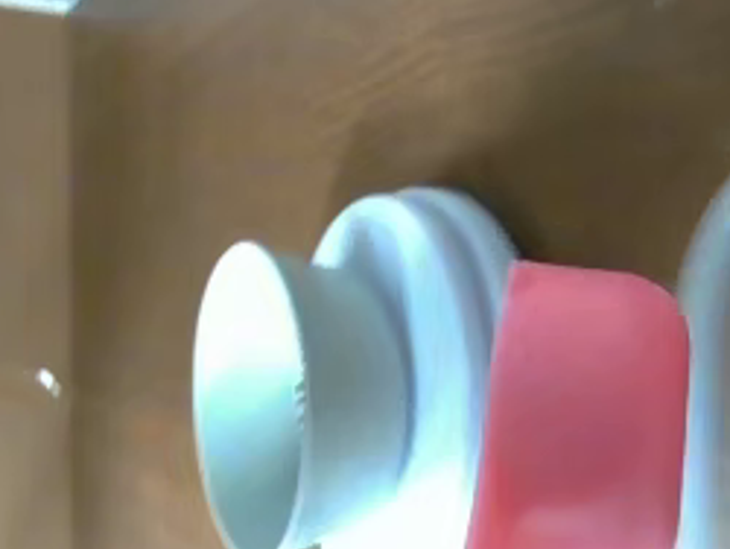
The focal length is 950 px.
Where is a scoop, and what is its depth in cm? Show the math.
Position in the image: (591, 357)
Endpoints: (485, 434), (682, 463)
Size in the image = sqrt((682 - 485)^2 + (463 - 434)^2) = 199 px
Physical size ≈ 2.5 cm
Depth = focal length * physical size / size in the image = 950 * 2.5 / 199 = 11.9 cm
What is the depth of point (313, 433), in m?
0.31
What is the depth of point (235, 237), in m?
0.61
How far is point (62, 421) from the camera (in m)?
1.06
